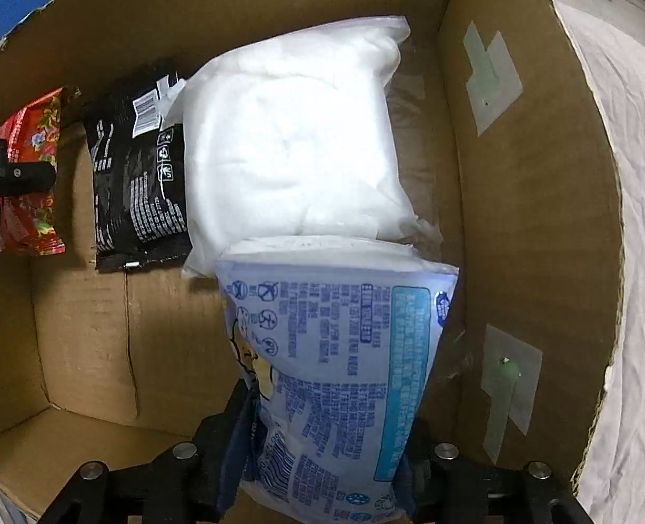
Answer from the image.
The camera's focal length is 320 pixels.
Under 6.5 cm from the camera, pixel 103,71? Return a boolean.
false
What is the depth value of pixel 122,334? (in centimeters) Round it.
about 17 cm
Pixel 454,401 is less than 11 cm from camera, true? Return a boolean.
false
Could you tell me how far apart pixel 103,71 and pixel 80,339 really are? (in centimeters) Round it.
about 18 cm
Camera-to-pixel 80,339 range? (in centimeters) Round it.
about 18 cm
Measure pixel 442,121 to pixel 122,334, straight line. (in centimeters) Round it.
about 22 cm
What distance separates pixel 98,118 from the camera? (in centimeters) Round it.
about 17 cm
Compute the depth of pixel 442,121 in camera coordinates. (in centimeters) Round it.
about 15 cm
